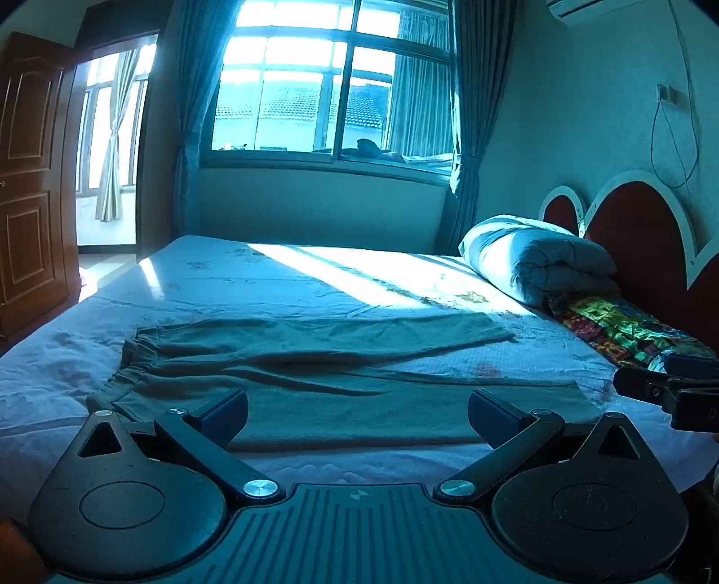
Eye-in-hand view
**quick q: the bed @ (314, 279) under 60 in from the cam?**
Yes

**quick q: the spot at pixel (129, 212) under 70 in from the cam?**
No

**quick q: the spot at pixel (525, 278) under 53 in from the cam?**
Yes

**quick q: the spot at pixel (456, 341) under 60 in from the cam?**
Yes

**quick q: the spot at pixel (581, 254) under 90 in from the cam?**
Yes

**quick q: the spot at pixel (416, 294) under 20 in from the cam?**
No

